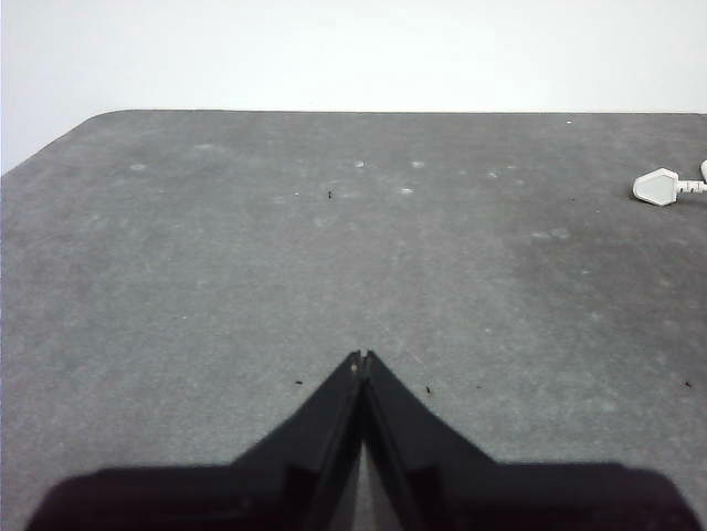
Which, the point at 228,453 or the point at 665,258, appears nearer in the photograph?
the point at 228,453

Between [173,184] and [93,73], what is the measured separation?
311mm

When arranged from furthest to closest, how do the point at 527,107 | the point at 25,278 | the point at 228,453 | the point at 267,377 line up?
the point at 527,107 → the point at 25,278 → the point at 267,377 → the point at 228,453

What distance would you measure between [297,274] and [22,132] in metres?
0.594

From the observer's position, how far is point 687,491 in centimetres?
22.6

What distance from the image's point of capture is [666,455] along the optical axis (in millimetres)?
242

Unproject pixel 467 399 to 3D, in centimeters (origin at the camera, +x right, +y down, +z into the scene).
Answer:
(5.7, 7.2, 26.9)

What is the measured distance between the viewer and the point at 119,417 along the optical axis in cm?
25.6

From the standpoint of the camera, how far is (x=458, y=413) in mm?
261

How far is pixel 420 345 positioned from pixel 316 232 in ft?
0.509

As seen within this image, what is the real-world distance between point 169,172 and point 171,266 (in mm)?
184

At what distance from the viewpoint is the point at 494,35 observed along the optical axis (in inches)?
26.04

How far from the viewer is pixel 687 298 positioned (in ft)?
1.142

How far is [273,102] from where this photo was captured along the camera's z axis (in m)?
0.702

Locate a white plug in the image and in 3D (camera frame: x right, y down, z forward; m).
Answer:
(661, 186), at (0.274, -0.073, 0.462)

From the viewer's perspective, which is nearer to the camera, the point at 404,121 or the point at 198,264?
the point at 198,264

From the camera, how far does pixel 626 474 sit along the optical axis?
0.187ft

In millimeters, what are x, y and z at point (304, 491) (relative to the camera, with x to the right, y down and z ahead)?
(-7, 29, 66)
